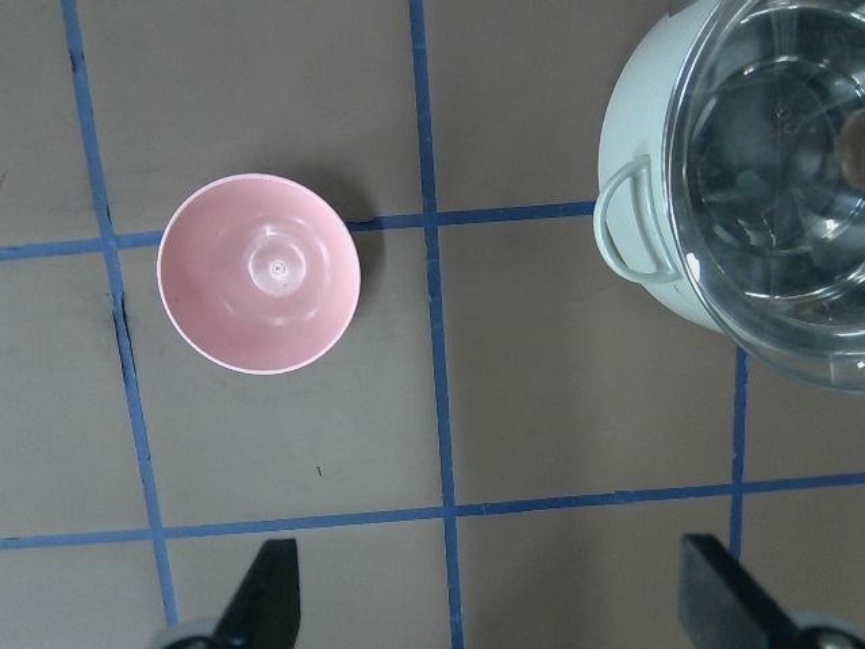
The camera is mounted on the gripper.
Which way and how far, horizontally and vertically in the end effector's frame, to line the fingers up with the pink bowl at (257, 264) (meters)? 0.145 to the left; 0.071 up
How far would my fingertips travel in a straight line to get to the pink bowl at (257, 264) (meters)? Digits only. 0.350
